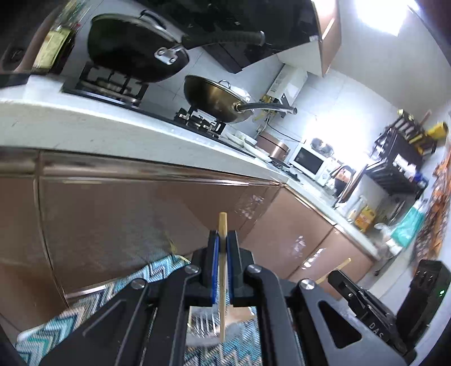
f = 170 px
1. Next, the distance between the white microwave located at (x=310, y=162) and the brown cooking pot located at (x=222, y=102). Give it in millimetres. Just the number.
1228
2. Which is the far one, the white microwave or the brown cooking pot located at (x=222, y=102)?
white microwave
